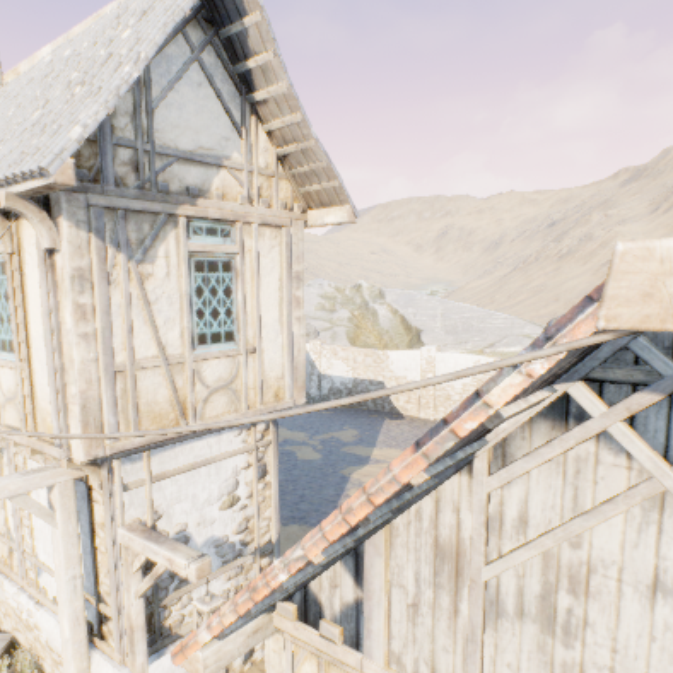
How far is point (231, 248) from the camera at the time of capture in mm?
7681

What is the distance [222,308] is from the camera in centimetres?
763

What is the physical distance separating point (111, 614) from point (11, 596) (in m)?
3.11

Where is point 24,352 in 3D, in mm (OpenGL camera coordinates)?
(-3806, -205, -6338)

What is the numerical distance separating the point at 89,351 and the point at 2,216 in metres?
1.91

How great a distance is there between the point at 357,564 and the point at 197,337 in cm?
419

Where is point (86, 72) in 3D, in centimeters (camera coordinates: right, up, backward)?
(-302, 314, -653)

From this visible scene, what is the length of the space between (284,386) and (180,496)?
7.86ft

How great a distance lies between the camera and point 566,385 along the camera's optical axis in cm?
308

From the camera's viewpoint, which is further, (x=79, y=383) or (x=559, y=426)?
(x=79, y=383)

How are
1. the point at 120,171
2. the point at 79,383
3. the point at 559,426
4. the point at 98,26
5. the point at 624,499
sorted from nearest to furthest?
the point at 624,499 → the point at 559,426 → the point at 79,383 → the point at 120,171 → the point at 98,26

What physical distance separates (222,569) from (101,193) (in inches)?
221

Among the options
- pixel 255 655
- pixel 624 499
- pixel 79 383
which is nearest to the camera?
pixel 624 499

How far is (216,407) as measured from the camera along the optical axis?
24.9 ft

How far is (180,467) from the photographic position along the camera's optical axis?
7310 millimetres

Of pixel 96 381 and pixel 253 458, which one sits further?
pixel 253 458

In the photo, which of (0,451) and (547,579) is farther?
(0,451)

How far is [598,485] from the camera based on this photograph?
3056 millimetres

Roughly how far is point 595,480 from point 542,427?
0.38 m

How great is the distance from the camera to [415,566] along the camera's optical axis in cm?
376

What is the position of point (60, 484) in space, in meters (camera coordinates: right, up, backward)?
(-3.50, -1.88, -6.52)

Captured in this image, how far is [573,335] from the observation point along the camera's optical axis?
226 cm

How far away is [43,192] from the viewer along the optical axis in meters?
5.38
